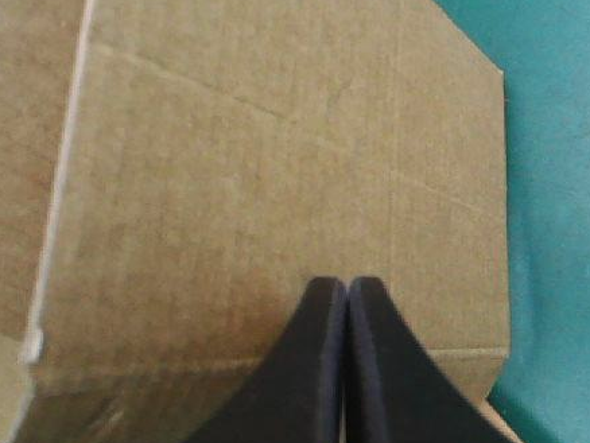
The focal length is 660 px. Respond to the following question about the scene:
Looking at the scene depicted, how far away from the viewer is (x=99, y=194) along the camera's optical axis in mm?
96

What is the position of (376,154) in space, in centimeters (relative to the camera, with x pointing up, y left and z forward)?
(1.6, -2.0, 15.8)

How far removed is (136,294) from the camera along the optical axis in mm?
101

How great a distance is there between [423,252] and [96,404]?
102 mm

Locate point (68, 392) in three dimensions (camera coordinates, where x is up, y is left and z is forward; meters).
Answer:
(-0.022, 0.030, 0.093)

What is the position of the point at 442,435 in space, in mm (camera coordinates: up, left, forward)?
(-23, -16, 74)

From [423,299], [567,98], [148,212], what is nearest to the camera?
[148,212]

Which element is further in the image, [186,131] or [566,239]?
[566,239]

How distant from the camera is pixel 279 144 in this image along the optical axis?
0.420 feet

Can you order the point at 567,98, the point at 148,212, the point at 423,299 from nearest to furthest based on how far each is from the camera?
1. the point at 148,212
2. the point at 423,299
3. the point at 567,98

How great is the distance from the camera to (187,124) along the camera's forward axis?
0.109 metres

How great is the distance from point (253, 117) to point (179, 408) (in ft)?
0.166

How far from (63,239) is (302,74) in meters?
0.062

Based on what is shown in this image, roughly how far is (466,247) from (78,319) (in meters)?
0.135

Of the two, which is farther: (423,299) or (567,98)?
(567,98)

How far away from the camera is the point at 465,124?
204 mm

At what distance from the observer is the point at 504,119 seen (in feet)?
0.771

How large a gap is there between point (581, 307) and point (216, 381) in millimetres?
160

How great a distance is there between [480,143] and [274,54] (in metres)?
0.109

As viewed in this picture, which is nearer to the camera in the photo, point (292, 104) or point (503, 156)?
point (292, 104)

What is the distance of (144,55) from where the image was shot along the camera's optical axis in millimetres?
103

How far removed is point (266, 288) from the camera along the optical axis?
0.124m

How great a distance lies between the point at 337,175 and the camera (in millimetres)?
144
